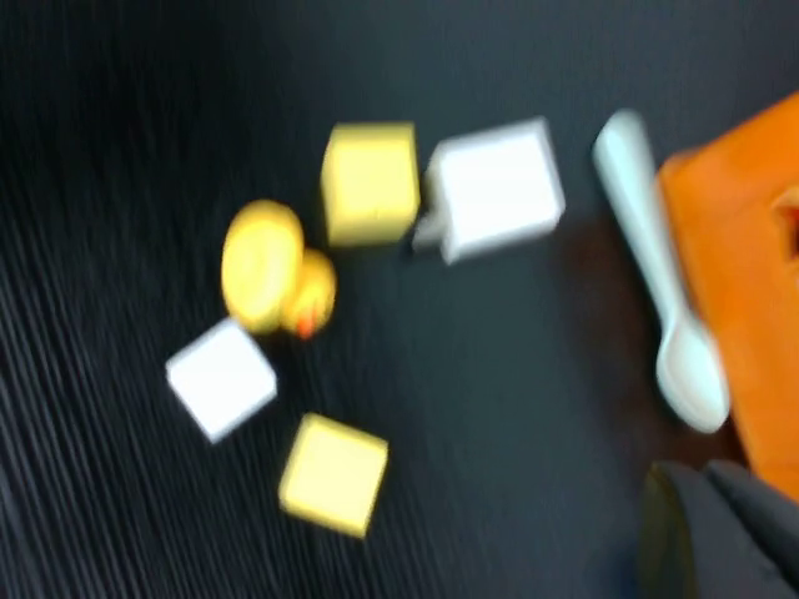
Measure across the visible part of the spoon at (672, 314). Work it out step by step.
Physical size: about 18.0 cm
Opposite edges: (615, 113), (706, 431)
Size in pixels = sqrt((706 - 615)^2 + (431 - 113)^2) = 331 px
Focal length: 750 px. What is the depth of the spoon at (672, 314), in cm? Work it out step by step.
Depth = focal length * physical size / size in pixels = 750 * 18.0 / 331 = 40.8 cm
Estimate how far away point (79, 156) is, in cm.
35.2
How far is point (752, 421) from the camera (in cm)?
40.5
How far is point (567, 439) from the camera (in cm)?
39.2
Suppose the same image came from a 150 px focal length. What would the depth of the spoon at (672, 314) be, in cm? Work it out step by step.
Depth = focal length * physical size / size in pixels = 150 * 18.0 / 331 = 8.2 cm
